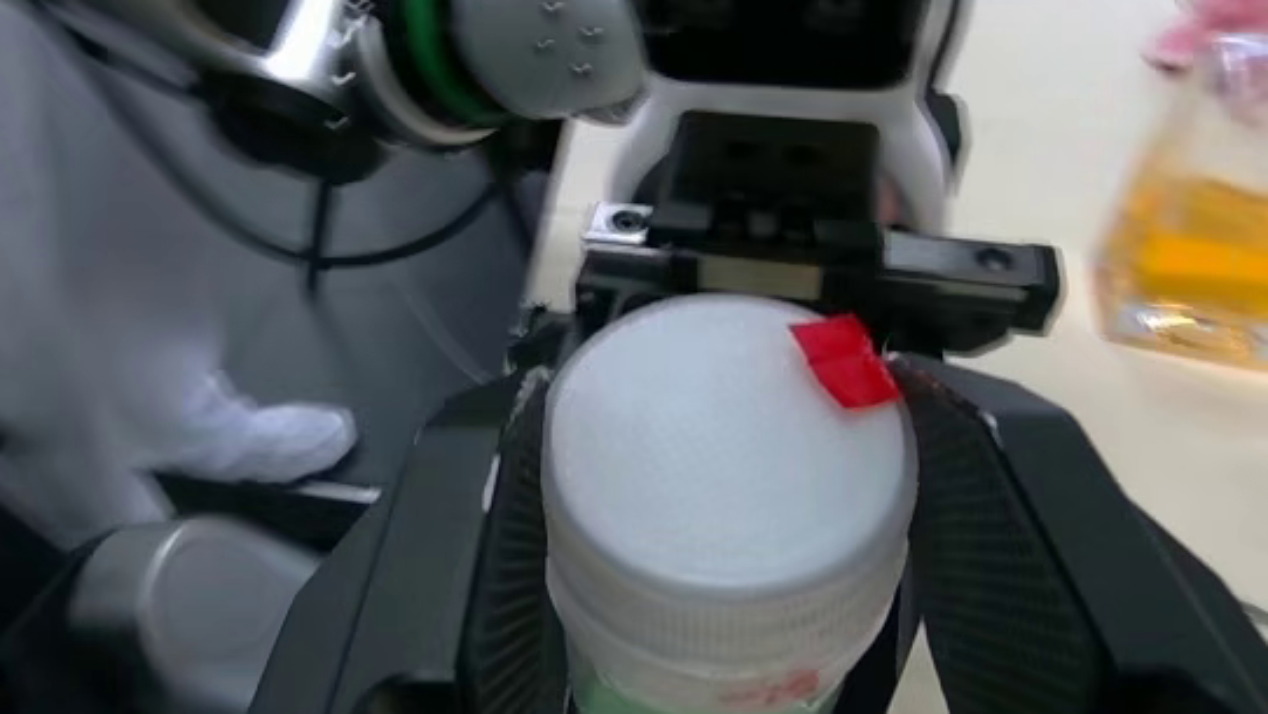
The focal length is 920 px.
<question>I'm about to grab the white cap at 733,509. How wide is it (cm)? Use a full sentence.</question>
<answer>For the white cap at 733,509, the width is 3.4 centimeters.</answer>
